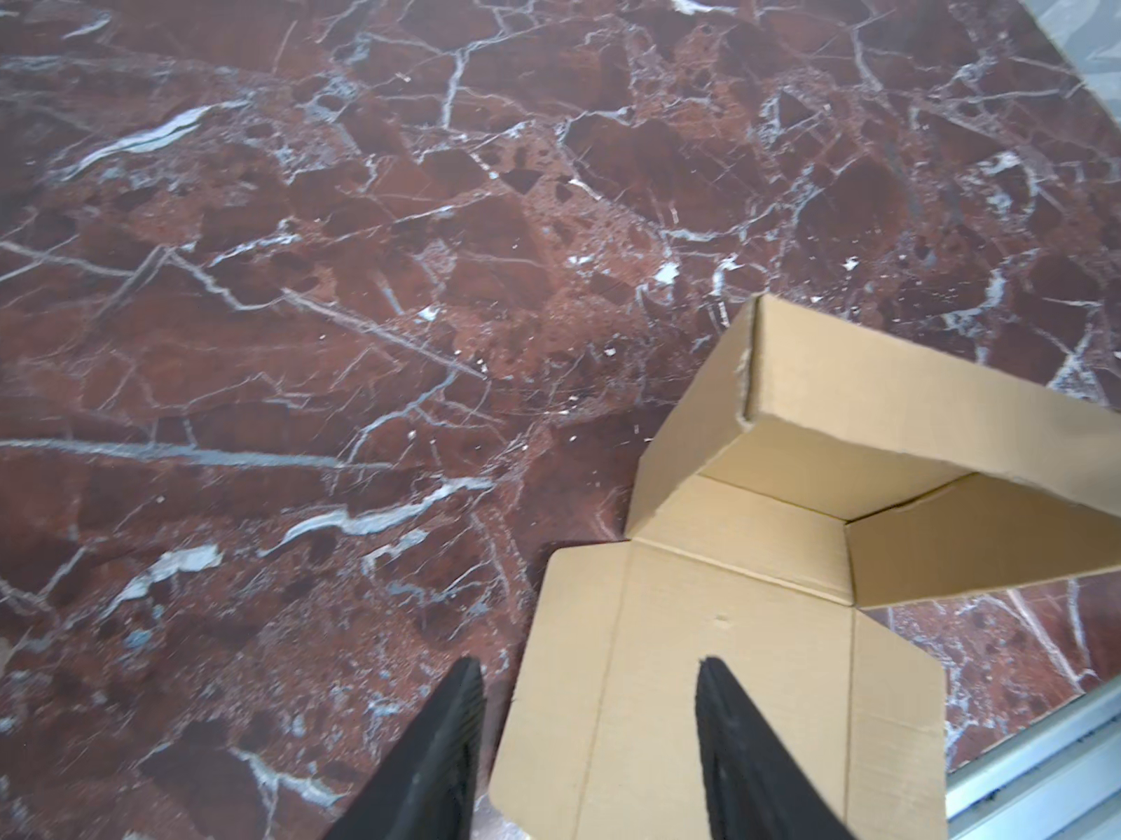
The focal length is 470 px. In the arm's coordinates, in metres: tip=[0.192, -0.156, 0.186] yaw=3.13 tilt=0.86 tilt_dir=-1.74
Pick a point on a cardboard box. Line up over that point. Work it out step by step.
Cardboard box: at (824, 532)
Where the gripper would land: (535, 639)
Error right in the image ≈ 0.183 m
Error up in the image ≈ 0.057 m
Image right, in the arm's axes = (cos(yaw), sin(yaw)) = (cos(3.13), sin(3.13)) = (-1.000, 0.012)
Image up, in the arm's axes = (-sin(yaw), cos(yaw)) = (-0.012, -1.000)
Move = error right * image right + error up * image up = 0.183 * (-1.000, 0.012) + 0.057 * (-0.012, -1.000) = (-0.184, -0.055) m
Goal = tip + move = (0.192, -0.156) + (-0.184, -0.055) = (0.008, -0.211) m
Distance to move = sqrt((-0.184)^2 + (-0.055)^2) = 0.192 m
Lined up to begin with (within 0.02 m)? 0.192 >= 0.02, so no
